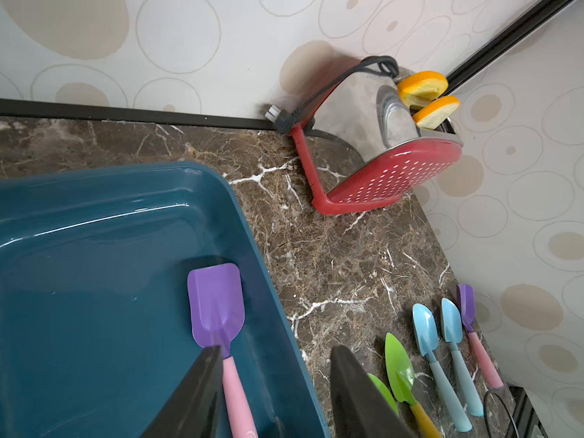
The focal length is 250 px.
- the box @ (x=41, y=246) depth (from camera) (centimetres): 22.3
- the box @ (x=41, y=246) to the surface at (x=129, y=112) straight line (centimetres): 21.0
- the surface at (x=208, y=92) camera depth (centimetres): 39.7
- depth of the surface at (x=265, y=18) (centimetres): 33.4
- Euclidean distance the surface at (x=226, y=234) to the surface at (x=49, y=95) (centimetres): 27.7
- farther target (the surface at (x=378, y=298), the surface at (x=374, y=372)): surface at (x=378, y=298)
